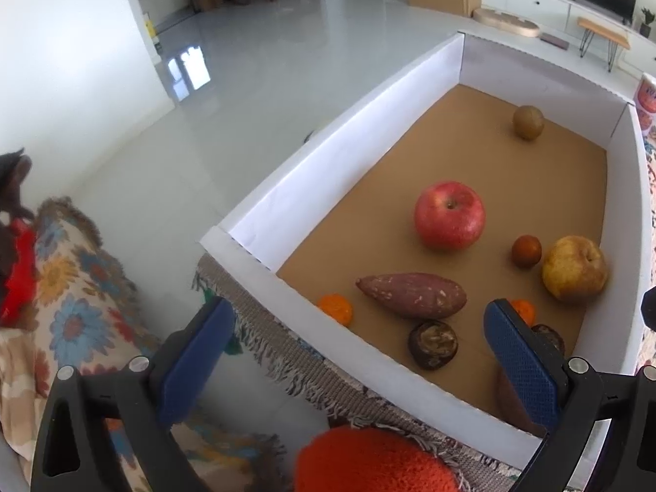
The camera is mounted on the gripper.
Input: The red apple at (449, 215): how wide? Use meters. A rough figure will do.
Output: I'd estimate 0.06 meters.
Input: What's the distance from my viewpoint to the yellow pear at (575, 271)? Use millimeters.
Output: Roughly 197 millimeters from the viewpoint.
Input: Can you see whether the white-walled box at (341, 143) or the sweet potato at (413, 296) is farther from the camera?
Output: The white-walled box sits farther back.
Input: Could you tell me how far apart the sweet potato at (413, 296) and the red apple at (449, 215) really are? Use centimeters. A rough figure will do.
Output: I get 7 centimeters.
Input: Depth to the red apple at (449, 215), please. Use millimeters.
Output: About 239 millimeters from the camera.
